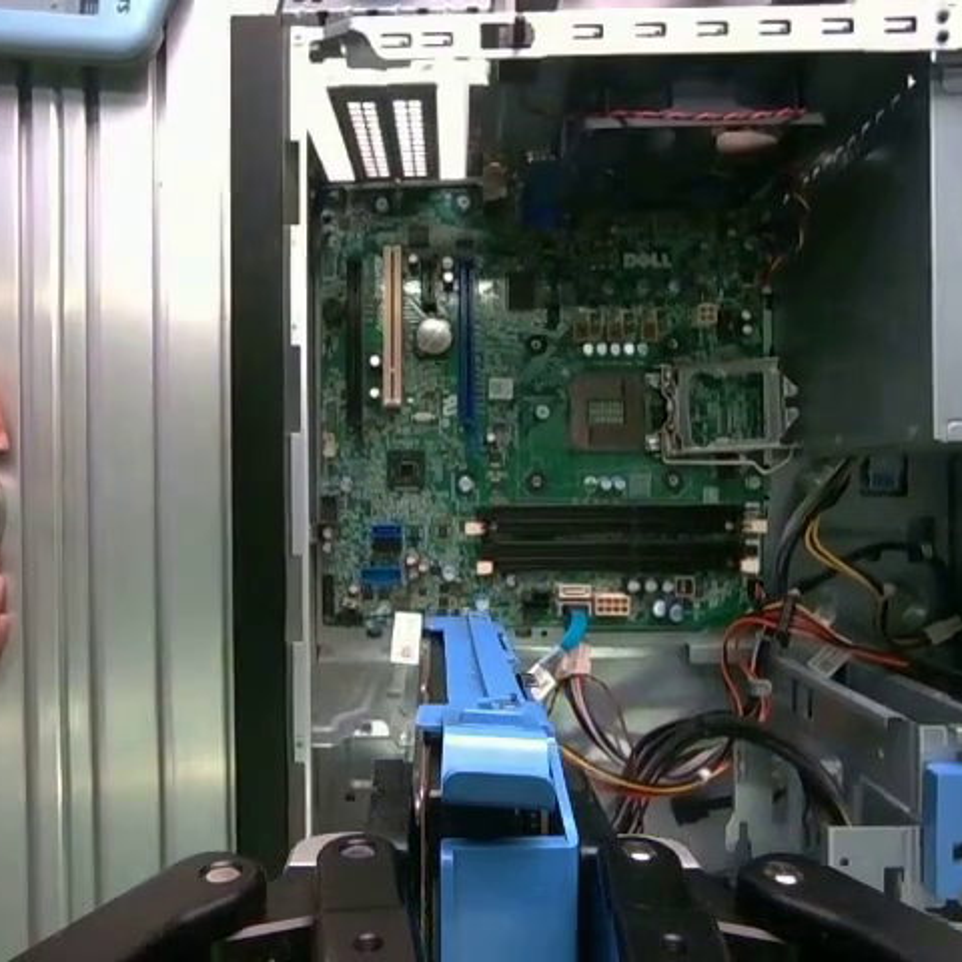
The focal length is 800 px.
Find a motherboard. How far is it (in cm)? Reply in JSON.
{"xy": [558, 411], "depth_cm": 43.5}
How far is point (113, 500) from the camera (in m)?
0.461
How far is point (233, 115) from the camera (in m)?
0.280
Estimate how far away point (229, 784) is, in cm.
45.9
